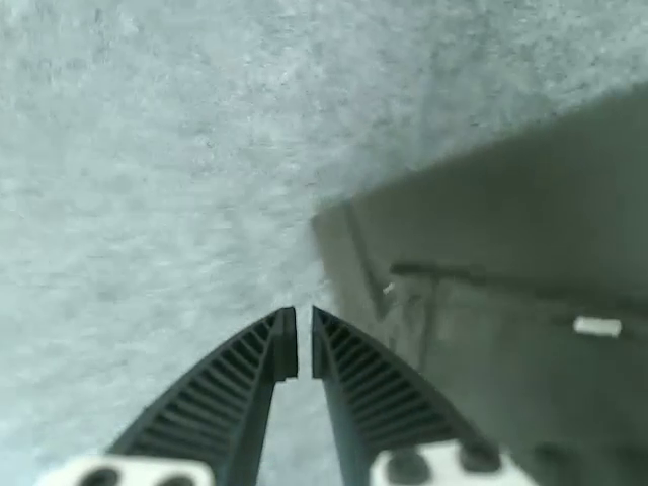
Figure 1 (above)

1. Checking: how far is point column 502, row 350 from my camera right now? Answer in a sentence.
The range from the camera to point column 502, row 350 is 0.195 metres.
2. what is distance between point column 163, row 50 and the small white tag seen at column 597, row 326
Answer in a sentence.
The actual distance between point column 163, row 50 and the small white tag seen at column 597, row 326 is close to 0.240 metres.
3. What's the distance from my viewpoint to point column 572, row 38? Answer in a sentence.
The depth of point column 572, row 38 is 0.194 metres.
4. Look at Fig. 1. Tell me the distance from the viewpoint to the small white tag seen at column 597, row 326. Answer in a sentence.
Looking through the camera, the small white tag seen at column 597, row 326 is about 0.188 metres away.
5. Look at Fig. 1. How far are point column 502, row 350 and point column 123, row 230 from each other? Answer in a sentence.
A string stretched from point column 502, row 350 to point column 123, row 230 would measure 0.192 metres.
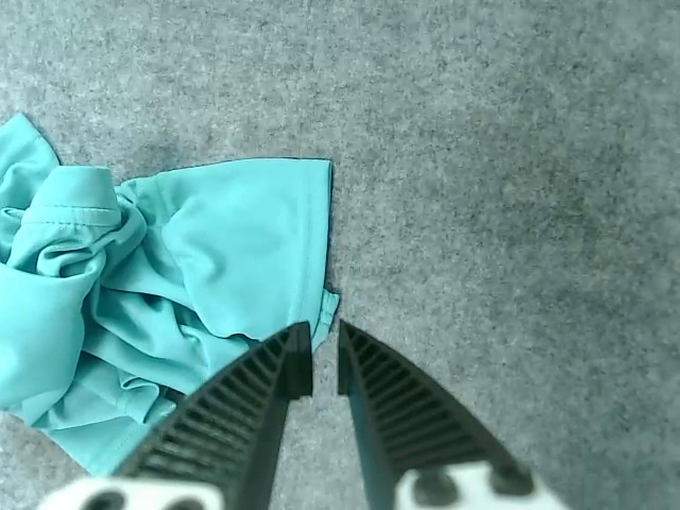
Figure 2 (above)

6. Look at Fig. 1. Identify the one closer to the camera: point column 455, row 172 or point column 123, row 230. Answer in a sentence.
Comparing point column 455, row 172 and point column 123, row 230, the smaller distance from the camera belongs to point column 455, row 172.
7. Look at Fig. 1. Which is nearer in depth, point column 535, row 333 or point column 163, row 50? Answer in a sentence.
Comparing how far point column 535, row 333 and point column 163, row 50 are from the camera, the nearer is point column 535, row 333.
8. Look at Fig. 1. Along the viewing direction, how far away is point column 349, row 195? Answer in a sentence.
The camera is separated from point column 349, row 195 by 0.212 metres.
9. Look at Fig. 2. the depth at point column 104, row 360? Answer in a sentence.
The depth of point column 104, row 360 is 0.261 metres.
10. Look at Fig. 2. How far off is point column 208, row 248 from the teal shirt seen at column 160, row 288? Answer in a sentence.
The teal shirt seen at column 160, row 288 and point column 208, row 248 are 0.032 metres apart.
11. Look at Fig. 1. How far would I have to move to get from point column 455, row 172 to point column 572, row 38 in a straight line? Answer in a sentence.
As the crow flies, point column 455, row 172 to point column 572, row 38 is 0.073 metres.
